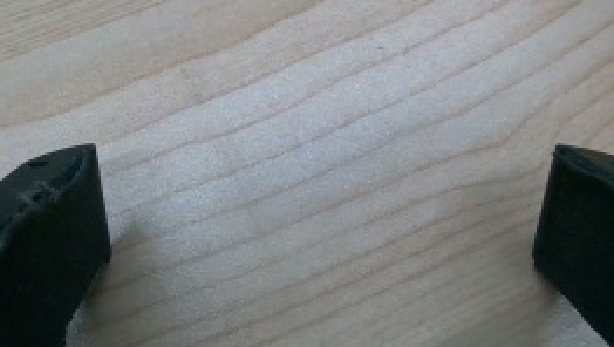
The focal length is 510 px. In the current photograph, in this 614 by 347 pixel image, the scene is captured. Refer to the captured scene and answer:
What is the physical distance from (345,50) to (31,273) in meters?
0.08

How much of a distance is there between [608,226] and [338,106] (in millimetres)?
57

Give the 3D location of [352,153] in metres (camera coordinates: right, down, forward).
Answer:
(0.010, -0.004, 0.108)

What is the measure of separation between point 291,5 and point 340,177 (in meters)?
0.05

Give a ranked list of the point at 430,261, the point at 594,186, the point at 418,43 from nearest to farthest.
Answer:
the point at 594,186
the point at 430,261
the point at 418,43

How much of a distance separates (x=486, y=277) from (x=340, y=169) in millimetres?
35

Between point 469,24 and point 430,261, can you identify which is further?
point 469,24

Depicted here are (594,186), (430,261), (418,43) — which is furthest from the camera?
(418,43)

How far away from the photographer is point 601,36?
0.12 m

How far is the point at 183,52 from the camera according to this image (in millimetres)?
117

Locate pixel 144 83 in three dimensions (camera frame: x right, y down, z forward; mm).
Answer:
(-36, -20, 113)

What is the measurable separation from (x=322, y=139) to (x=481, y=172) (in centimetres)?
3.4

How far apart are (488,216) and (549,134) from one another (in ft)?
0.08

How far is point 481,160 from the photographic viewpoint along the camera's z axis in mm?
108

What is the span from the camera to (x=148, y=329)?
0.09 metres

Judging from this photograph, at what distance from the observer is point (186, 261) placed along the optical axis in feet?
0.32

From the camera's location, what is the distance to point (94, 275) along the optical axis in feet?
0.30

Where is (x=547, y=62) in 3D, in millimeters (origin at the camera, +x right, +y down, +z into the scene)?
(55, -26, 119)

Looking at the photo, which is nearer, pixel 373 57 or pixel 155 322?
pixel 155 322

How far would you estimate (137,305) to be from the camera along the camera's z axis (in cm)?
9.3

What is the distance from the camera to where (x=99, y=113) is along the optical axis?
10.9 centimetres

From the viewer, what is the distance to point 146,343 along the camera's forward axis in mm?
90

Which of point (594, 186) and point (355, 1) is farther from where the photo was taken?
point (355, 1)
